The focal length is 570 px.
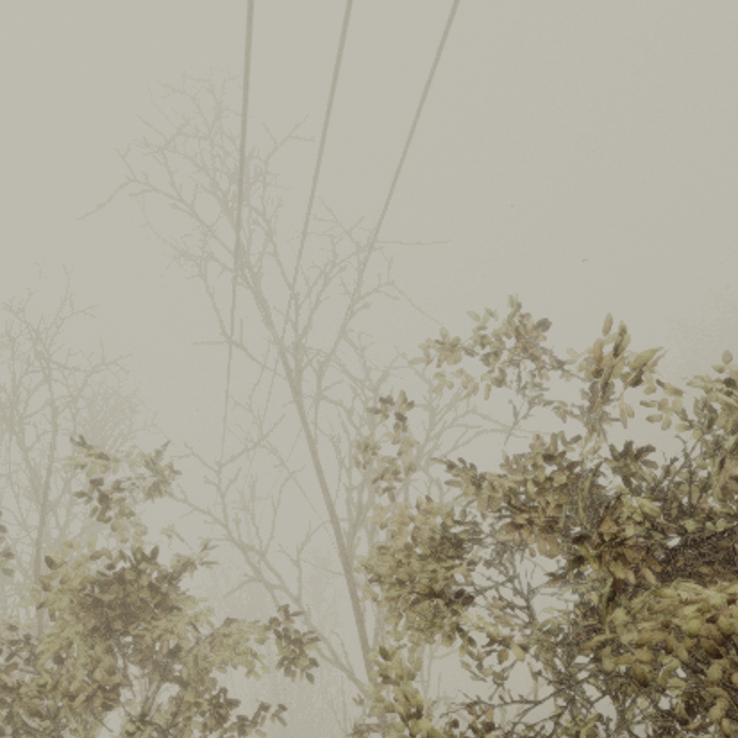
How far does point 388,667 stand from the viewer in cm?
343

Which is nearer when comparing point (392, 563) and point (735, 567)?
point (735, 567)

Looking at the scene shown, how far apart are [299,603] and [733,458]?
7.13 m

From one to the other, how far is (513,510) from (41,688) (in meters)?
3.62

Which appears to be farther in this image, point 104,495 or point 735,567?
point 104,495

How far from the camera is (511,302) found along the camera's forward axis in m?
4.01

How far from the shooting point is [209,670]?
5.16 m

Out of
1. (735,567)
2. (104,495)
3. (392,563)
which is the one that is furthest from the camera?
(104,495)

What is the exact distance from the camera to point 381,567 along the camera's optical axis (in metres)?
3.56

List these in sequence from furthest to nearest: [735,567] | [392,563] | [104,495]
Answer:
[104,495] → [392,563] → [735,567]

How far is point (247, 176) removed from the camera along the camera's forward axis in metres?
11.7

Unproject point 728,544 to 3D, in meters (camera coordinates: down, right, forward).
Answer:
(0.89, 1.76, 2.97)

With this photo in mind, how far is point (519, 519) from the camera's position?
3.10 metres

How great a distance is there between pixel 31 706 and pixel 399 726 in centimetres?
277

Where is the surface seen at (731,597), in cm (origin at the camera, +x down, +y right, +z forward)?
(94, 144, 239)

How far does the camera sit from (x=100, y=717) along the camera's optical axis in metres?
4.49

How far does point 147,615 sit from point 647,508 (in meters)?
3.71

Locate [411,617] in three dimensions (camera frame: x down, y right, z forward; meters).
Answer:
(1.61, 0.26, 3.57)

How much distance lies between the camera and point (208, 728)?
14.2ft

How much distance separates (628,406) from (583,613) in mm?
1617

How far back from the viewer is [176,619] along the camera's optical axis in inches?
162
